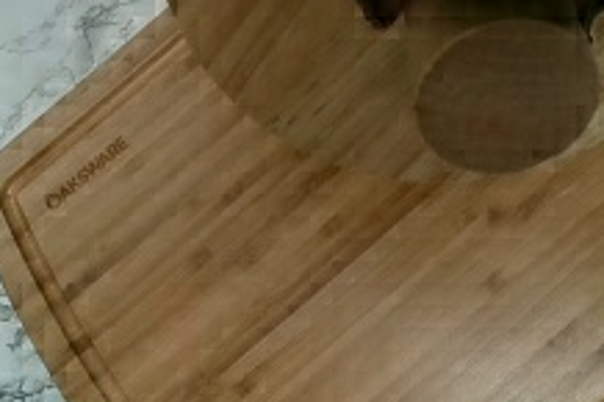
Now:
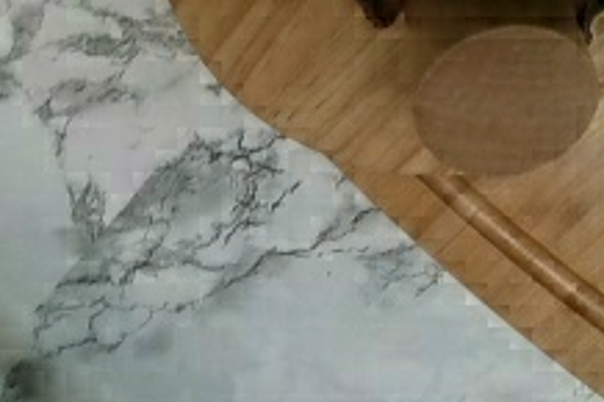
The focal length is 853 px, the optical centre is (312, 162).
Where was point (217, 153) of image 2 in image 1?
[3, 393]
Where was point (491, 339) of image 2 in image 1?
out of view
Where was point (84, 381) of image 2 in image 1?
out of view
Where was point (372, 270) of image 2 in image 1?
out of view
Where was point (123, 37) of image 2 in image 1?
out of view
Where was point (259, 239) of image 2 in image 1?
out of view
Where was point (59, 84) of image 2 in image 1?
out of view
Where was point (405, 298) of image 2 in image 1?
out of view
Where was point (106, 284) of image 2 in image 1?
out of view
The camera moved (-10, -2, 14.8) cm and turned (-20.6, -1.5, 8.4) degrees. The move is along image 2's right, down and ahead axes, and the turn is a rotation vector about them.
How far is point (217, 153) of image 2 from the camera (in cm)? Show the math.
Same point in image 1: (3, 393)
Lens distortion: small
Corrected for the turn = (3, 393) rotated by (20.6, 1.5, -8.4) degrees = (53, 120)
Parallax in x = 53 - 217 = -164 px
Pixels from centre = 53 - 312 = -259 px
Depth = (focal length × move right - pixels from centre × move ahead) / parallax = (853 × (-10) - (-259) × 14.8) / (-164) = (-8530 - (-3833.2)) / (-164) = -4696.8 / (-164) = 28.6 cm
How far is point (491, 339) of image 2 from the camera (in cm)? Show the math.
Same point in image 1: out of view, so can't triangulate
Estimated depth ≈ 28.1 cm
